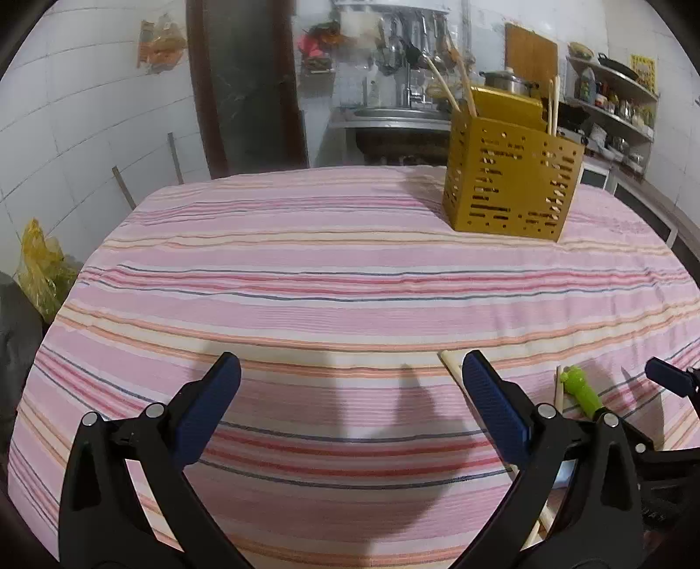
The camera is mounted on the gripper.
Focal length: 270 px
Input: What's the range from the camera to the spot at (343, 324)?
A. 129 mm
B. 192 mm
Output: B
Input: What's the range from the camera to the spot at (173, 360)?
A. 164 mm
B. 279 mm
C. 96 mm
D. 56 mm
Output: A
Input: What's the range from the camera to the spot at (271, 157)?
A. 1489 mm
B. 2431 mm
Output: A
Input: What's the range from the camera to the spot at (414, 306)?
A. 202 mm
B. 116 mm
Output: A
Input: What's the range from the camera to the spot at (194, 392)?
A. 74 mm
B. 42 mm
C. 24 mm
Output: A
